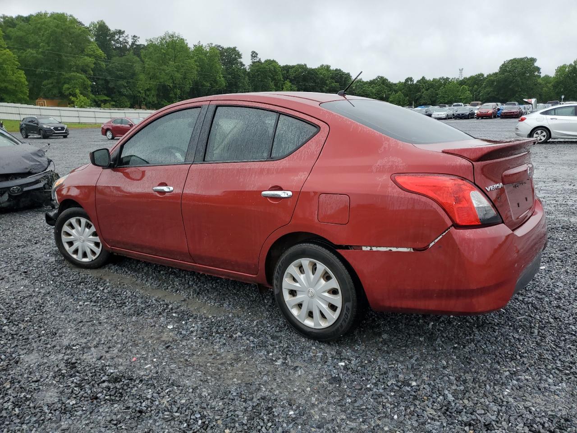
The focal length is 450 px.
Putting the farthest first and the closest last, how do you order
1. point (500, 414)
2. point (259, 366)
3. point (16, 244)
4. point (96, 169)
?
point (16, 244), point (96, 169), point (259, 366), point (500, 414)

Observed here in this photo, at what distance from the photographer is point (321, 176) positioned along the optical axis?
9.64 feet

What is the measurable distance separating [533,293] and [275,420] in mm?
2608

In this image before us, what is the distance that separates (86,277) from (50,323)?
103 centimetres

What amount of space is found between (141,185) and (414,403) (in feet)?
9.14

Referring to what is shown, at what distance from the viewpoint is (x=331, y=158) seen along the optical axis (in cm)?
296

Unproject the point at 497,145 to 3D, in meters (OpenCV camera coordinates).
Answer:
(1.28, -0.44, 2.79)

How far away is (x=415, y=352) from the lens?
9.96 ft

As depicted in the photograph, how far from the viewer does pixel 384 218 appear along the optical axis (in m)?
2.67

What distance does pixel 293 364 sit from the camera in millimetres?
2934

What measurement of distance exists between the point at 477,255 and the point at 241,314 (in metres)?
1.93

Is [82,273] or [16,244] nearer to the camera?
[82,273]

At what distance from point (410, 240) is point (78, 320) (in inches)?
105

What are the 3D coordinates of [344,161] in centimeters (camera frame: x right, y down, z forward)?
(36, -35, 290)

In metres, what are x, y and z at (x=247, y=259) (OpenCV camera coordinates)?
(-0.31, 0.32, 3.40)

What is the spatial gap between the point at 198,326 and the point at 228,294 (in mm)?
635

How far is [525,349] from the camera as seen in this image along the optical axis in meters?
3.00

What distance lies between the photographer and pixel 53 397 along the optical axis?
2639 mm

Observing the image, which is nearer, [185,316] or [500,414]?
[500,414]

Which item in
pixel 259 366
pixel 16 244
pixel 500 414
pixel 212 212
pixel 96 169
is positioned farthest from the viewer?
pixel 16 244

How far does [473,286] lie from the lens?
2564 millimetres

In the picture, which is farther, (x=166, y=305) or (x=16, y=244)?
(x=16, y=244)

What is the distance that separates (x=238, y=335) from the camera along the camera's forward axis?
333cm
